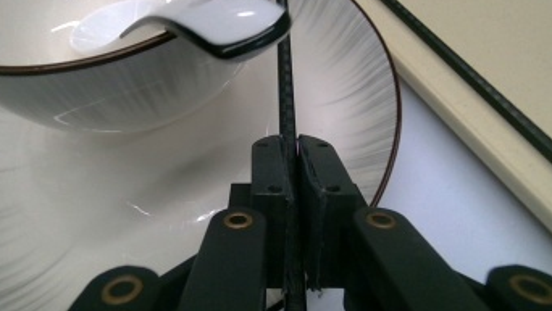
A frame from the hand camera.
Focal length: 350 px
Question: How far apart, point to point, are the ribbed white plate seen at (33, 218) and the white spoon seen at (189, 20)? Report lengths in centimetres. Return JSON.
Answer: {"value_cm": 11.2}

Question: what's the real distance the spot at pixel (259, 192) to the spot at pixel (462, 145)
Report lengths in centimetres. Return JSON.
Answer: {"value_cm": 11.3}

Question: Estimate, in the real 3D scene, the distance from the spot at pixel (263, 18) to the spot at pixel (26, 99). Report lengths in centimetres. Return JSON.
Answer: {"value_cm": 6.8}

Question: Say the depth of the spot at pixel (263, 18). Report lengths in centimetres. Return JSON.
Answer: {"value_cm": 6.3}

